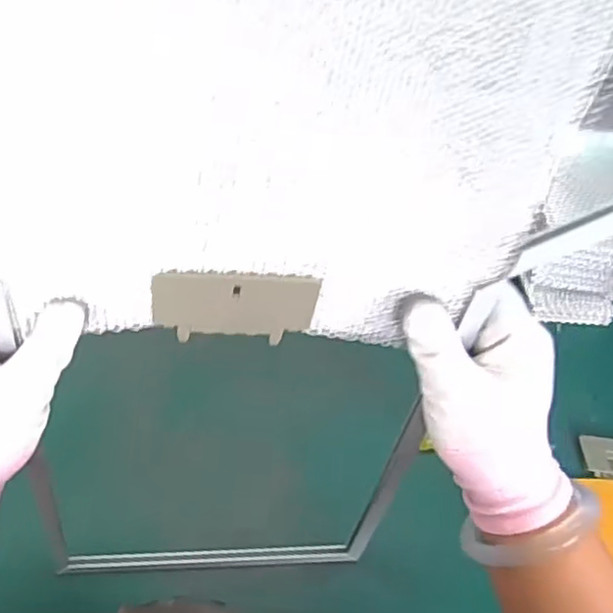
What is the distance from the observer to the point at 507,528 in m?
0.363

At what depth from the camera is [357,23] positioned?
0.731 meters

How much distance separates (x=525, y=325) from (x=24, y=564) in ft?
1.351

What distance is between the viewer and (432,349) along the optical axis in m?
0.345

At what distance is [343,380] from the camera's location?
2.325 feet

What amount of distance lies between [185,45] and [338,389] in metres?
0.424

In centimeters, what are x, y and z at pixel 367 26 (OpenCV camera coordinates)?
(6.2, -30.2, 73.3)

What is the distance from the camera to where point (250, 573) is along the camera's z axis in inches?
22.03

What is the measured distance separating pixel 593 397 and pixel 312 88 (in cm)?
46.4

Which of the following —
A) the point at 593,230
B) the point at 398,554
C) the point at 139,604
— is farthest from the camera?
the point at 398,554

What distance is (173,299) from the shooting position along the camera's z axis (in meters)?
0.335

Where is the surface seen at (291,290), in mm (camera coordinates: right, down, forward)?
(-9, -8, 342)

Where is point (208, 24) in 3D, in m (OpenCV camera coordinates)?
(-0.114, -0.317, 0.735)

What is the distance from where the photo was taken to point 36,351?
0.314 metres

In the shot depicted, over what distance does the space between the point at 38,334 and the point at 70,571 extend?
28.7cm

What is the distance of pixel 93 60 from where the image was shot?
27.56 inches

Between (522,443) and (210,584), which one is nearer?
(522,443)

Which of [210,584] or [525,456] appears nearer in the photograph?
[525,456]

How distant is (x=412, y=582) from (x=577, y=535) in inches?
8.49

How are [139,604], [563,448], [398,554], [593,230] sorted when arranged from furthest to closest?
[563,448]
[398,554]
[139,604]
[593,230]

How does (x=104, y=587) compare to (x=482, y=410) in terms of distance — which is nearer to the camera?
(x=482, y=410)

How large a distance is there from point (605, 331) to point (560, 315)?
0.174 ft

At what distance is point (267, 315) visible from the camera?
0.354m
